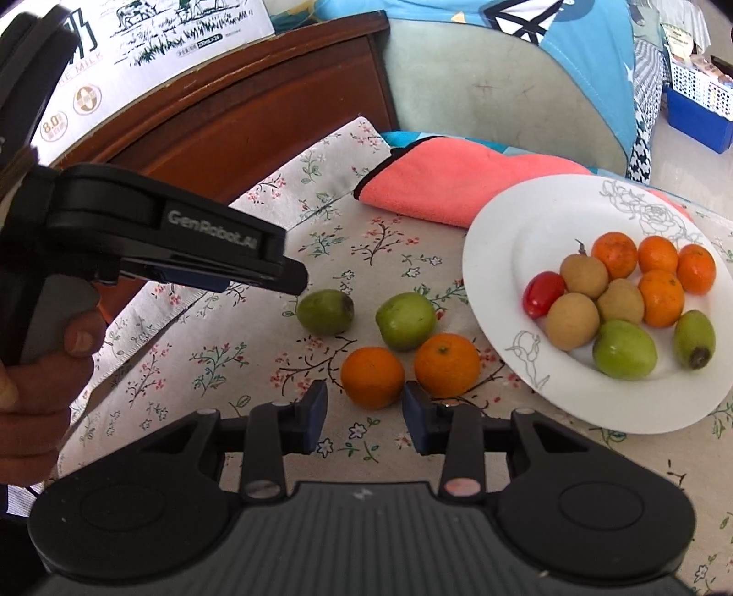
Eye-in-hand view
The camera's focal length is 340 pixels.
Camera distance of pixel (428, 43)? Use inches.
12 inches.

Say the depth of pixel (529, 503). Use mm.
48 millimetres.

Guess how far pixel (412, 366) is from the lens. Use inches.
7 inches.

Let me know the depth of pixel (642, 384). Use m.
0.12 metres.

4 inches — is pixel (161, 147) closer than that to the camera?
No.

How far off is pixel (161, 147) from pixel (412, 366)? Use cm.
28 centimetres.

